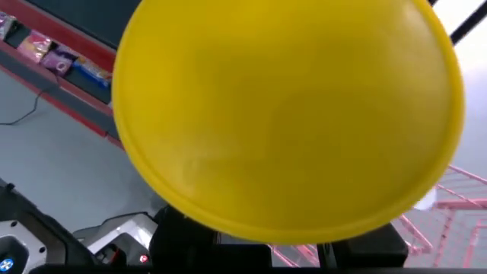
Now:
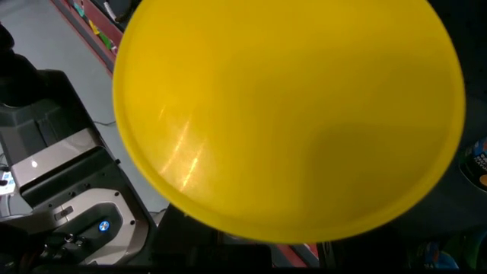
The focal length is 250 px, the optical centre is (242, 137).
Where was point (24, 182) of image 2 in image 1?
out of view
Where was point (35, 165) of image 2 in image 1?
out of view
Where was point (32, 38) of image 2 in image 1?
out of view
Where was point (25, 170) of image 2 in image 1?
out of view
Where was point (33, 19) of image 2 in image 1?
out of view
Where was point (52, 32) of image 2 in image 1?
out of view
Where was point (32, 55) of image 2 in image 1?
out of view
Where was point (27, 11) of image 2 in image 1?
out of view
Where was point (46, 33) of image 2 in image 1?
out of view
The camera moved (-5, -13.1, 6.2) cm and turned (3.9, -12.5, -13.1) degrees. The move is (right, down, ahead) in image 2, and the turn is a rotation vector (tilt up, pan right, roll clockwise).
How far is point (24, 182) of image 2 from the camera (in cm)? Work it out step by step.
In image 1: out of view, so can't triangulate
Estimated depth: about 42.7 cm
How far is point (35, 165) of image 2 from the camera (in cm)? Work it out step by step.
In image 1: out of view, so can't triangulate
Estimated depth: about 44.3 cm
